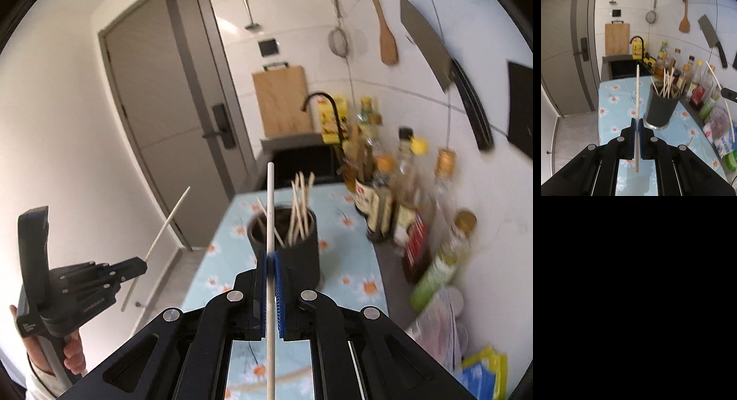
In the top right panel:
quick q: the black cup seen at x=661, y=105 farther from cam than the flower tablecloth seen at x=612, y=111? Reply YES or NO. NO.
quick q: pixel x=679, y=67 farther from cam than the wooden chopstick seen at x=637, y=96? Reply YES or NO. YES.
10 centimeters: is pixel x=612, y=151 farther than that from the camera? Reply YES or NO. NO.
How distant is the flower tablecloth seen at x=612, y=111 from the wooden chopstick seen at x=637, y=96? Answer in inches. 11.4
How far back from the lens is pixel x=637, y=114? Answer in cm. 13.5
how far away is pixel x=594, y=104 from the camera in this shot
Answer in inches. 52.0
